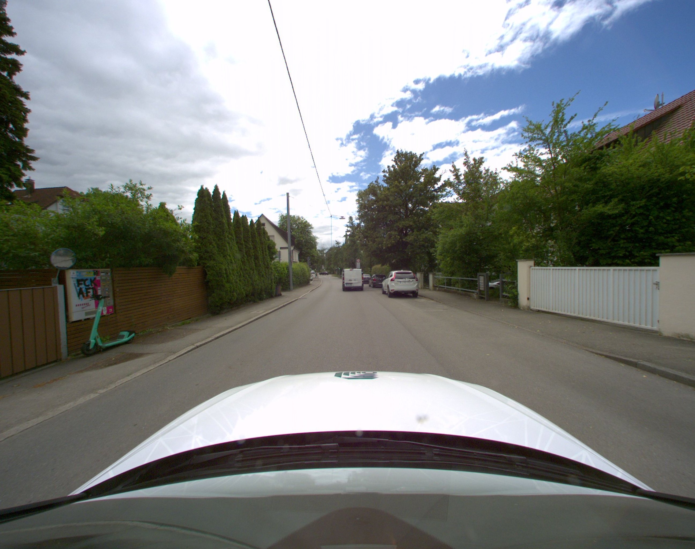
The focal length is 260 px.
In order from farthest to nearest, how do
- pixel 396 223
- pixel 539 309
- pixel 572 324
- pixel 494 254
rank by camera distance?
pixel 396 223, pixel 494 254, pixel 539 309, pixel 572 324

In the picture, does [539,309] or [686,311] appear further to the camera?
[539,309]

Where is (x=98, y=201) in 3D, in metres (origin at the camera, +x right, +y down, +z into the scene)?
(-5.79, -1.60, 5.91)

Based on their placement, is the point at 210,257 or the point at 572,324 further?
the point at 210,257

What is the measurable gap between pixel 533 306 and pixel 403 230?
17.1 m

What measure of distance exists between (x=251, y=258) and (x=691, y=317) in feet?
48.8

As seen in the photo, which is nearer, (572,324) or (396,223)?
(572,324)

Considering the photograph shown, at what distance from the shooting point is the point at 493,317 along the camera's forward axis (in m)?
8.46

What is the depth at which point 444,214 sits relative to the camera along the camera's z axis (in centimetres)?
1467

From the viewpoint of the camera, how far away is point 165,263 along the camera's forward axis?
7696 millimetres

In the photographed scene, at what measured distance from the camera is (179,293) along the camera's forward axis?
889 cm

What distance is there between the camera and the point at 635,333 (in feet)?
18.2

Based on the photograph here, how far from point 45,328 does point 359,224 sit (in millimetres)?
29063

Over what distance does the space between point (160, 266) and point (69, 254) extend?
8.76ft

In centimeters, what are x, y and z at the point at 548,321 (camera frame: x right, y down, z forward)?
(549, 135, 728)

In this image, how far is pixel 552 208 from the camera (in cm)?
1140

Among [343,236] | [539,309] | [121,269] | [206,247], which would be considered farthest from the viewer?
[343,236]

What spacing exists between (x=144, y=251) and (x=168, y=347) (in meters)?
2.76

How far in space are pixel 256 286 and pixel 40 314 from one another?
9.55 metres

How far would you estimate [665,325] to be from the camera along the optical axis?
534 centimetres

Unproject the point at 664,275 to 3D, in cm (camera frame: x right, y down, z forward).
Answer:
(640, 5, 533)

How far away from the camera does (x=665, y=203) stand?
31.6 ft

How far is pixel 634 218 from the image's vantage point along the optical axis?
31.5ft
